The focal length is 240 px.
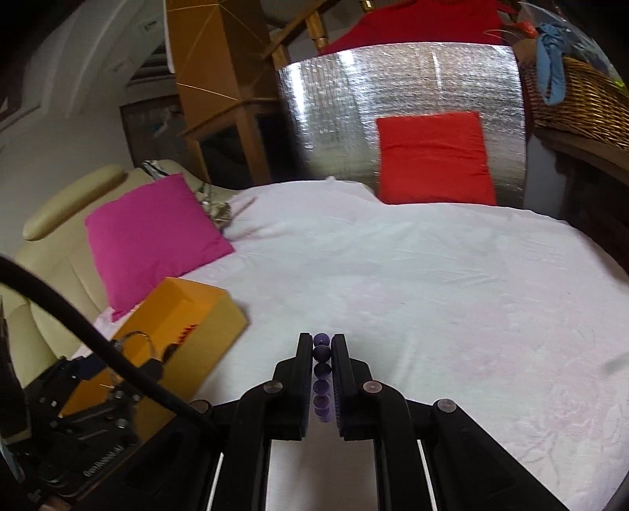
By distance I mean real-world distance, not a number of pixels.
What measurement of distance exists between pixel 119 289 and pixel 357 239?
59.0cm

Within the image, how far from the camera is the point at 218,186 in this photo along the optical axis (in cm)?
104.2

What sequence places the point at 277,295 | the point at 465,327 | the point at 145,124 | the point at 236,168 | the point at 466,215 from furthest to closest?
the point at 145,124
the point at 236,168
the point at 466,215
the point at 277,295
the point at 465,327

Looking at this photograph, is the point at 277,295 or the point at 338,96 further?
the point at 338,96

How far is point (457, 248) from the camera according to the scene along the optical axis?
38.4 cm

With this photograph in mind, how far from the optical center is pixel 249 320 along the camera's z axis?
1.153ft

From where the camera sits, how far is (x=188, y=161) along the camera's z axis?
3.295ft

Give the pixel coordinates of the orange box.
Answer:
(184,314)

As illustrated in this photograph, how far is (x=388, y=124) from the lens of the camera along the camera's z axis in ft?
2.488

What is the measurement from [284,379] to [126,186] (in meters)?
1.062

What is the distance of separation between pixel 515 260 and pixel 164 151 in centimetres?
487.2

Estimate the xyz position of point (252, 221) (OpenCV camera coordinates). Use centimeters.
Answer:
(-19.4, -16.1, 67.7)

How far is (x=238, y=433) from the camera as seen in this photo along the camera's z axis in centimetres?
5.4

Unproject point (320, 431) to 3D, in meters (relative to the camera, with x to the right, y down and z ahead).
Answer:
(0.002, 0.145, 0.193)

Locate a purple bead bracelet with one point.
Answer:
[321,355]

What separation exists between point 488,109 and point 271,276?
94.9cm

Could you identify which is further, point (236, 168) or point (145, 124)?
point (145, 124)

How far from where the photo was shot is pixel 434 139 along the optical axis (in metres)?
0.665

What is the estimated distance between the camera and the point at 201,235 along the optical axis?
58.2cm
